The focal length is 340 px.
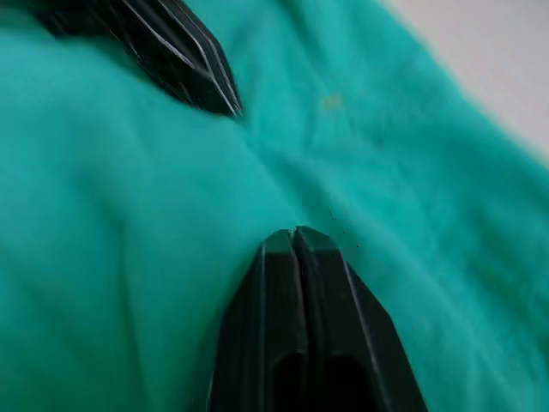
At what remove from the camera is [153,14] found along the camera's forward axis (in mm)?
118

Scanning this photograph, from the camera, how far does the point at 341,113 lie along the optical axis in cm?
13.3

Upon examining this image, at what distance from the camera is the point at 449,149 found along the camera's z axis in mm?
127

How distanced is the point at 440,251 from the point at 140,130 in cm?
10.5

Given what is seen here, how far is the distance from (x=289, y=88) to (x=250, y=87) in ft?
0.05

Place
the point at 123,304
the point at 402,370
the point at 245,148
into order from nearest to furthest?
the point at 402,370
the point at 123,304
the point at 245,148

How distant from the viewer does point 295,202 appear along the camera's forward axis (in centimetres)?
10.9

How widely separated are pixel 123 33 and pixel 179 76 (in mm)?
27

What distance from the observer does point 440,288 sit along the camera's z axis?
0.320 ft

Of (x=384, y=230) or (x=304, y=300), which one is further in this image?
(x=384, y=230)

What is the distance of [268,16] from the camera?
0.15 metres

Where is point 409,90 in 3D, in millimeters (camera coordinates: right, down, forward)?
(57, -47, 140)

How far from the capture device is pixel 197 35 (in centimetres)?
12.1

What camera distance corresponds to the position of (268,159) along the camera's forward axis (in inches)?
4.61

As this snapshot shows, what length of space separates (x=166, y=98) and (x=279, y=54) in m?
0.05

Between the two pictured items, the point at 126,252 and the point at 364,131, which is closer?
the point at 126,252

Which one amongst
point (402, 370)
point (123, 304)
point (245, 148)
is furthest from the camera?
point (245, 148)

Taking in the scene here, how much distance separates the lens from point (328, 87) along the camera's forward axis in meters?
0.14

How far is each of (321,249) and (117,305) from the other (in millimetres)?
51

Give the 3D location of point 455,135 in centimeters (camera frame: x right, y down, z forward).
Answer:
(7.0, -2.6, 12.8)

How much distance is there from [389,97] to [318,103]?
31 mm

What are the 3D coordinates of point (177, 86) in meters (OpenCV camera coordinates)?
(-0.036, -0.043, 0.124)

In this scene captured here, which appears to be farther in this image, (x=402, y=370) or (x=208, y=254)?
(x=208, y=254)
